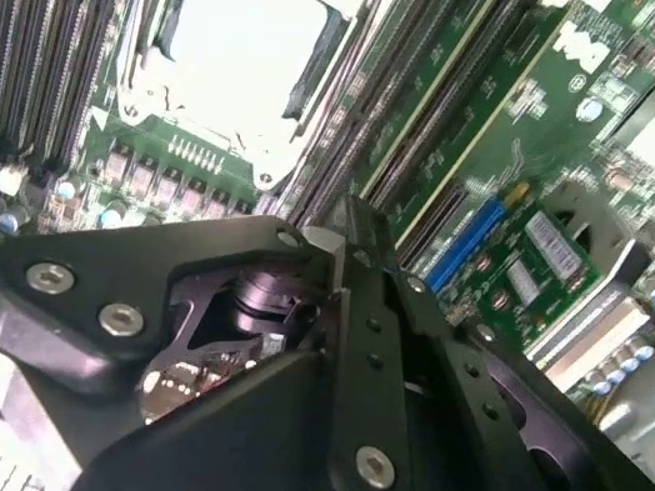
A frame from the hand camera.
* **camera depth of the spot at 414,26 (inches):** 6.6
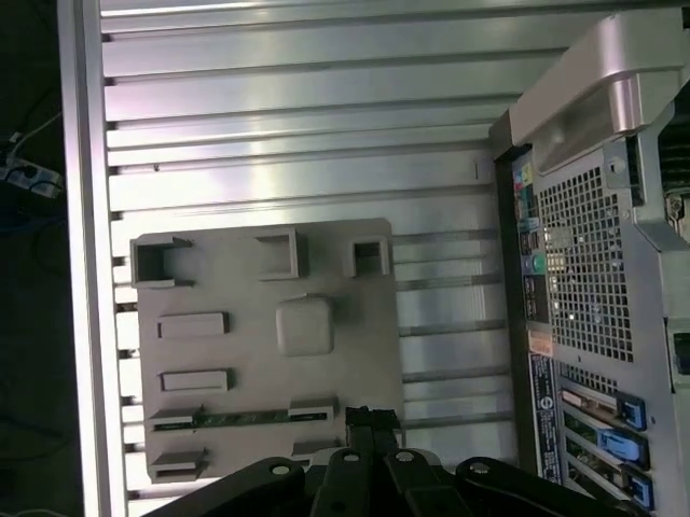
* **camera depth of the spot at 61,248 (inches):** 46.2
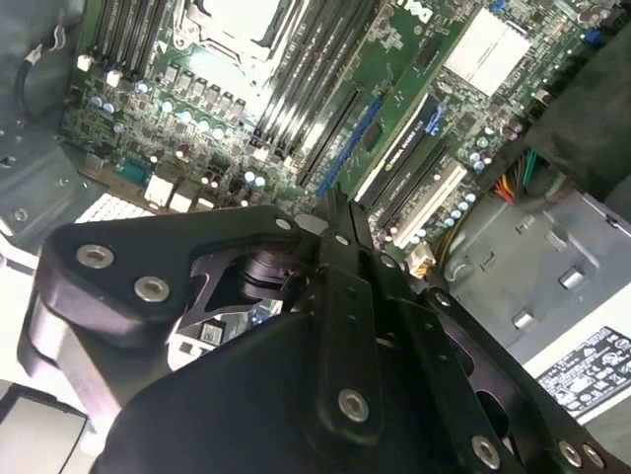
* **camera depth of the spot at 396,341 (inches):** 3.9
